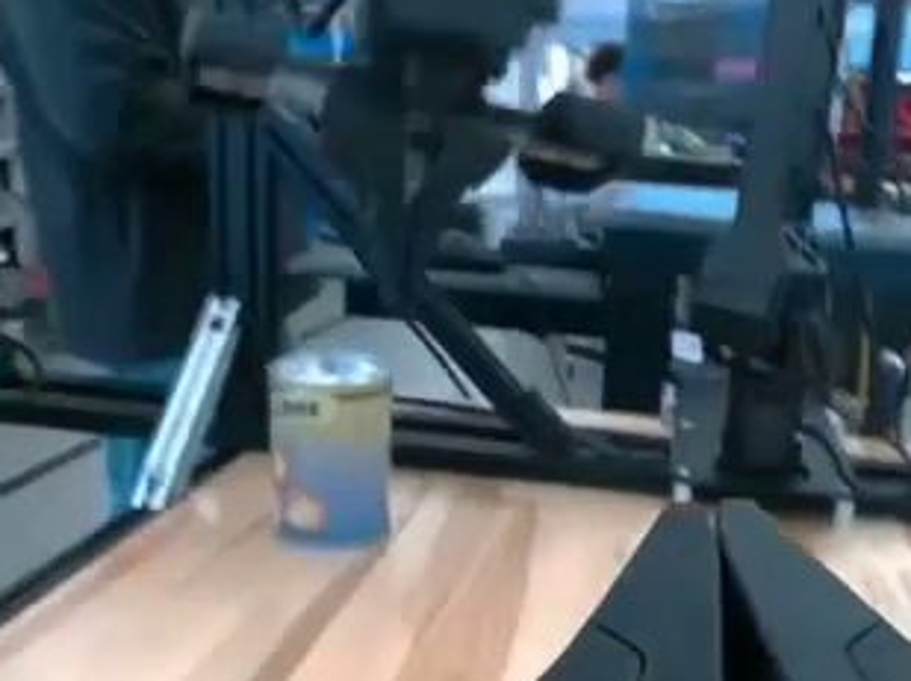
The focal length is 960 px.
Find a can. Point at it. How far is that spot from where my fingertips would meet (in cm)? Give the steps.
Where the fingertips would meet: at (688, 550), depth ~ 10.9 cm
Can: at (331, 384), depth ~ 53.0 cm
Ahead = object depth - fingertip depth = 53.0 - 10.9 = 42.1 cm
Right of the fingertips ~ -15.6 cm
Down from the fingertips ~ -2.0 cm
Total distance = sqrt(ahead**2 + right**2 + down**2) = sqrt(42.1**2 + (-15.6)**2 + (-2.0)**2) = 44.9 cm
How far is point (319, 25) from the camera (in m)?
0.381
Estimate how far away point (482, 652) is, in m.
0.461
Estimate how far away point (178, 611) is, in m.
0.476
